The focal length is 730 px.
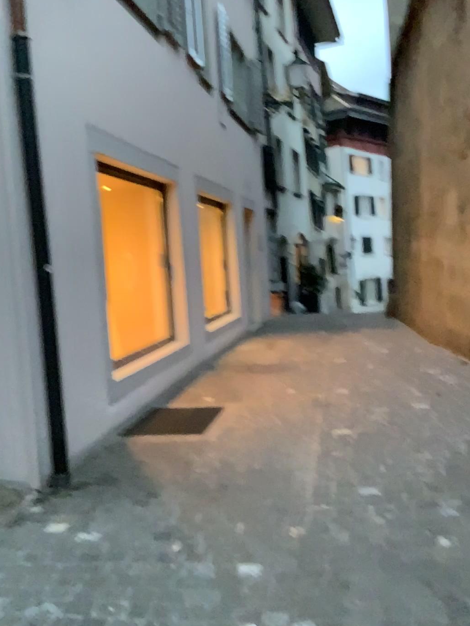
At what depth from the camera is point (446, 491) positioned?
12.5ft

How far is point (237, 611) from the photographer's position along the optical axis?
2691 mm

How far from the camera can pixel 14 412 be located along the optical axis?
415 centimetres

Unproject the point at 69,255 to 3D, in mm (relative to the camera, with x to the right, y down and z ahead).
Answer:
(-969, -338, 4260)

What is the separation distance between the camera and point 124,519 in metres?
3.69

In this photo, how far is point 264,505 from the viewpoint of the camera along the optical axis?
381 centimetres

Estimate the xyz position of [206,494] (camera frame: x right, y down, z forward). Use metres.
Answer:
(-0.16, 0.99, 4.01)

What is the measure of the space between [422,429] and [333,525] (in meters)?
1.74

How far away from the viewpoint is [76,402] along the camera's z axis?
4.39 metres

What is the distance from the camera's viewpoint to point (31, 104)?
13.1 feet

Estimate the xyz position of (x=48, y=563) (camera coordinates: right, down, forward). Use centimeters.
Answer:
(-81, 108, 317)

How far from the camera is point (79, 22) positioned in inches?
177

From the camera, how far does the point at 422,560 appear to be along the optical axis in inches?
119
